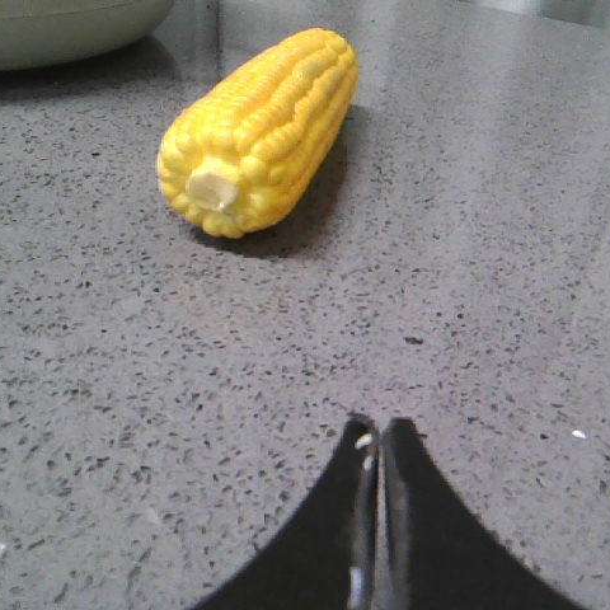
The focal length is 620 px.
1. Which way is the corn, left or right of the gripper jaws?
Left
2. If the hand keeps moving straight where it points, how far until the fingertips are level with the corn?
0.106 meters
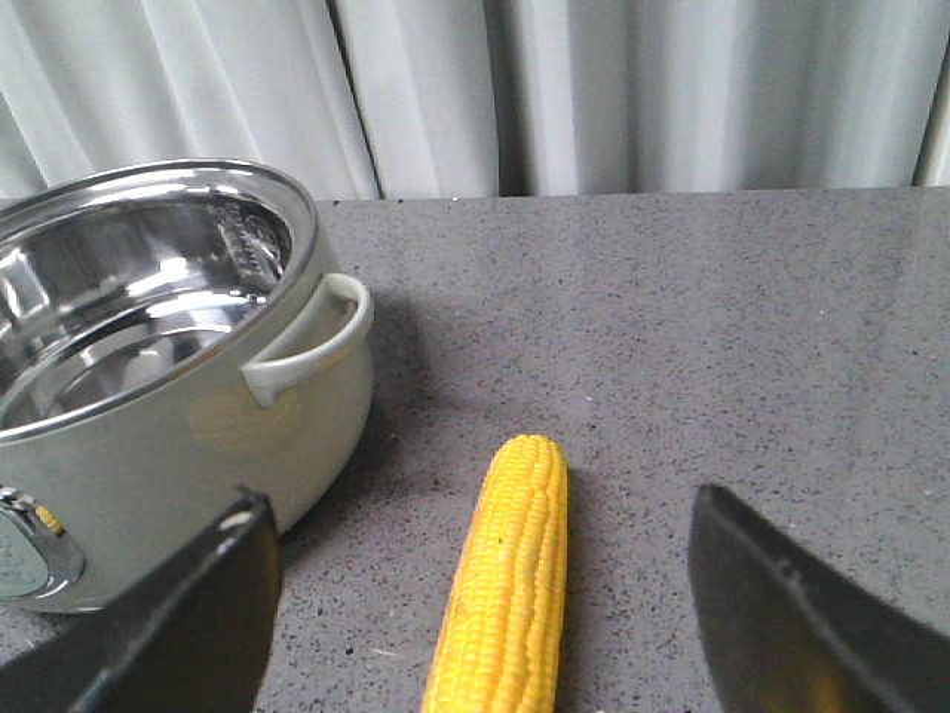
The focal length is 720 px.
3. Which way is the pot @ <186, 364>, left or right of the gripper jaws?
Left
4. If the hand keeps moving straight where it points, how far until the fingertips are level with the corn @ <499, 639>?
0.123 meters
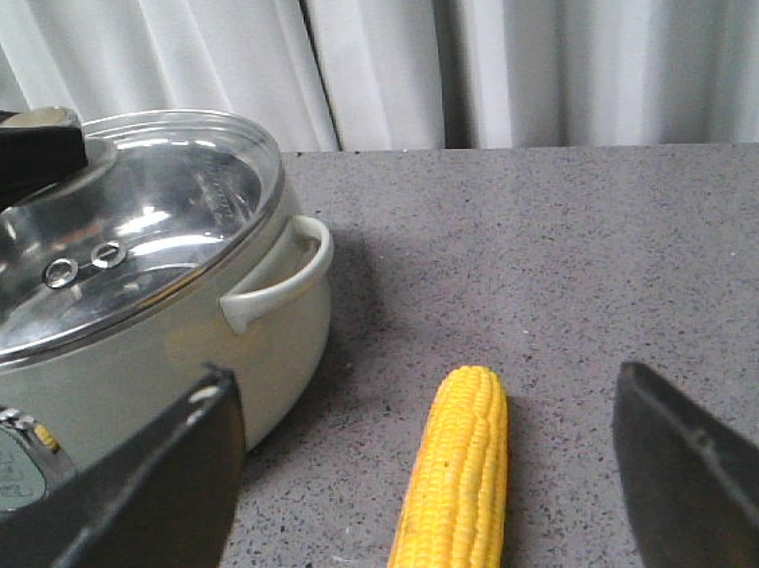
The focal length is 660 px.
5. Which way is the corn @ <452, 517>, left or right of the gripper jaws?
Right
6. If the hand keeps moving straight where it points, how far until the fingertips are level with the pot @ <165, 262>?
0.350 meters
